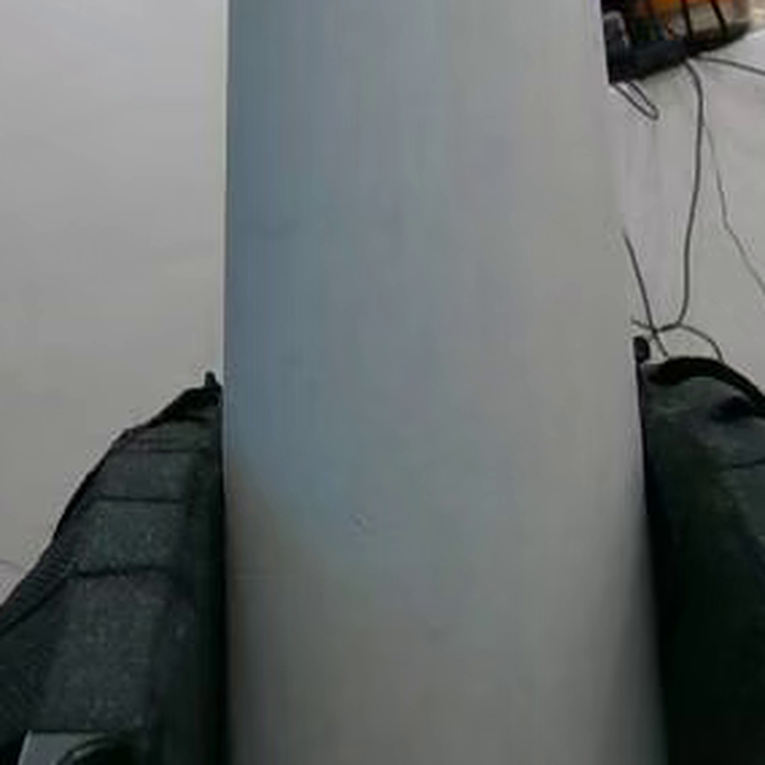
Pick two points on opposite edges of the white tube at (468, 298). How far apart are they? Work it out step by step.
Real size ≈ 3.0 cm
Edges: (229, 303), (620, 295)
Size in pixels = sqrt((620 - 229)^2 + (303 - 295)^2) = 391 px
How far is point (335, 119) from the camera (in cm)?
7.8
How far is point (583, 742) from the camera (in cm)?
7.4
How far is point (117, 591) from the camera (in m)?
0.069
